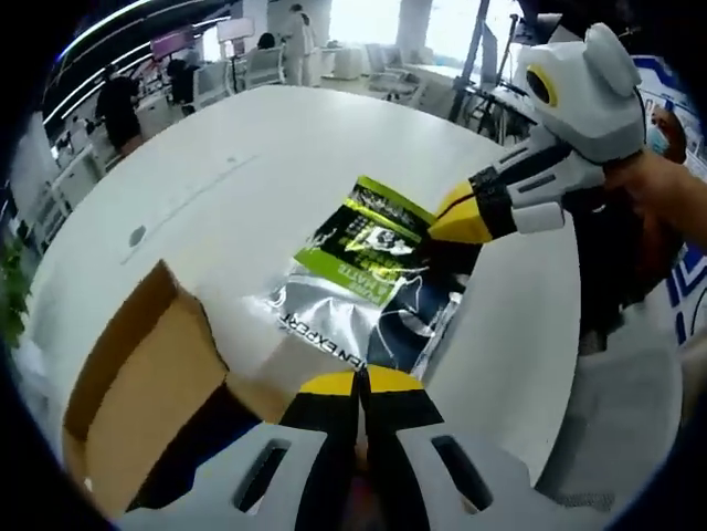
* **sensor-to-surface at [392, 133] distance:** 16 inches.
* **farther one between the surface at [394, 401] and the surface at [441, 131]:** The surface at [441, 131].
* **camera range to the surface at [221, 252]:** 9 inches.
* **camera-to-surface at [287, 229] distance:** 10 inches.
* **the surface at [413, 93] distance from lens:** 78 inches.
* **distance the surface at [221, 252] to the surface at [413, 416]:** 10 inches.
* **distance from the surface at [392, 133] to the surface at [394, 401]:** 18 inches.
